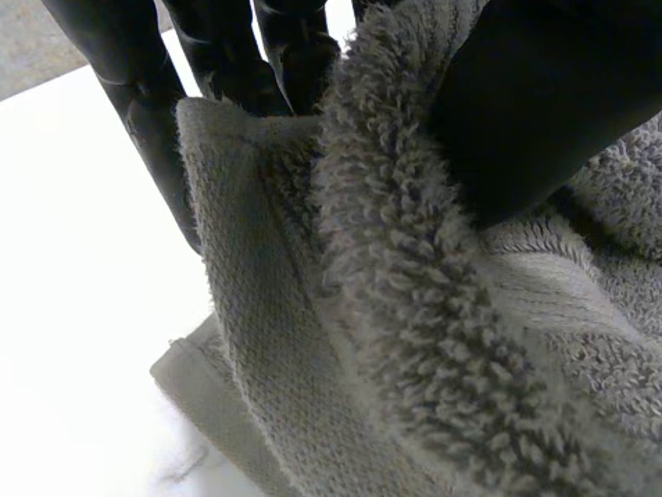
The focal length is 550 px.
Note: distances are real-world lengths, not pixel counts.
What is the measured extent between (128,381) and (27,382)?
5.3cm

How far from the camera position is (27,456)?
0.213 metres

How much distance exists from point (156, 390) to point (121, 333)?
0.044m

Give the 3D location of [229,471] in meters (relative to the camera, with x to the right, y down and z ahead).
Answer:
(-0.033, 0.074, 0.182)

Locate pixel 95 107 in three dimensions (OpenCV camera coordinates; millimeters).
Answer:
(-214, -128, 509)

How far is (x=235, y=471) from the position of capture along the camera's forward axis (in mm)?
181

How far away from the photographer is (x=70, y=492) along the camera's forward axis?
0.637 ft

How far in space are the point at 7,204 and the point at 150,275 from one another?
0.190 metres

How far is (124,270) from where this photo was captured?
0.289m

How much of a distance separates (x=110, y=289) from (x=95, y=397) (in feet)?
0.227

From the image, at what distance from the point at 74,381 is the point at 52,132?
33.2 centimetres

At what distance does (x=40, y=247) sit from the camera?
0.335m

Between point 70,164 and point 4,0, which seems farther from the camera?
point 4,0

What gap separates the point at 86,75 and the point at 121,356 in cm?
47.0

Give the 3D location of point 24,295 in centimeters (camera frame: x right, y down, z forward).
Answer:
(-16.3, 2.5, 30.1)

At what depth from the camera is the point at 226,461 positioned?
18.5 cm

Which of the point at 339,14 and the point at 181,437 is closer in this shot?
the point at 181,437

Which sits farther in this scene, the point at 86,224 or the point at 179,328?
the point at 86,224

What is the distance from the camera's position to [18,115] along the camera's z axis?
1.851 feet

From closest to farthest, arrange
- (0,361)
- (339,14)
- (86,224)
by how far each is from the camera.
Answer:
(0,361), (86,224), (339,14)

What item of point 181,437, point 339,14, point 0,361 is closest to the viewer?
point 181,437

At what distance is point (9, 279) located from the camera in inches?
12.52

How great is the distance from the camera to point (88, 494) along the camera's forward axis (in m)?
0.191
